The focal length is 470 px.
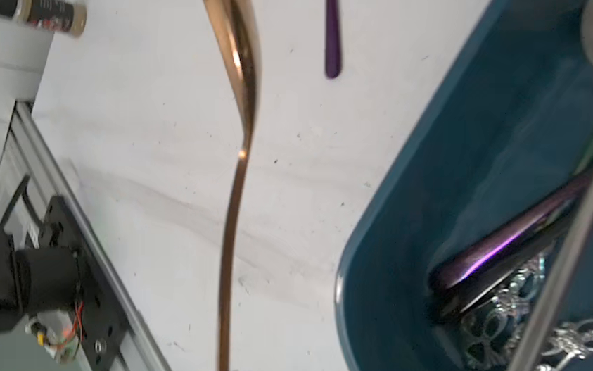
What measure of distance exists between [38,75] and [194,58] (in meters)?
0.39

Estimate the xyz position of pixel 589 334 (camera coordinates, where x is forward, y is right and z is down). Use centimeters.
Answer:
(21.7, 11.4, 5.4)

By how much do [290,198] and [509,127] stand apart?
0.14 metres

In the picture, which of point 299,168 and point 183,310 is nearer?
point 299,168

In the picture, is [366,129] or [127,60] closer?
[366,129]

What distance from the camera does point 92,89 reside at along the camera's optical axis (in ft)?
1.66

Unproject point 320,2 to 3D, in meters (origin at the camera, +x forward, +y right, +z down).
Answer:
(0.309, 0.014, -0.113)

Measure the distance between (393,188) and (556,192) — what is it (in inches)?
2.79

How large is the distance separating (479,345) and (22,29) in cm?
63.9

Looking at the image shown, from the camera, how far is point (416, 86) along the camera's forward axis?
26.8cm

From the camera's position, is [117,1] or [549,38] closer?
[549,38]

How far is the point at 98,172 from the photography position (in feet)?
1.60

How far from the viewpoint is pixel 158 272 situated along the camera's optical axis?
413 millimetres

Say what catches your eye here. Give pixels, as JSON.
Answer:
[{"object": "rose-gold spoon", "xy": [228, 9]}]

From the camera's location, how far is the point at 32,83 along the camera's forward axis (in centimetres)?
64.0

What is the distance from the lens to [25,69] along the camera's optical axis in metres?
0.62

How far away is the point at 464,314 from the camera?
246mm

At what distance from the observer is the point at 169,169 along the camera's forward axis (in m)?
0.41
